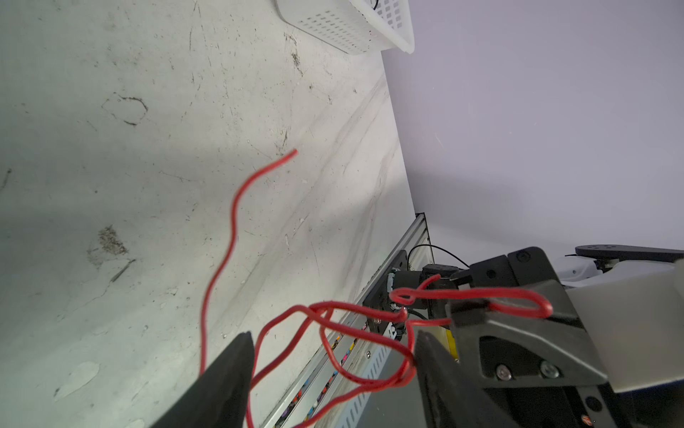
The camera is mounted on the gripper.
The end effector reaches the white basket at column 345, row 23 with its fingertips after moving one inch to the right, six inches up and twelve inches forward.
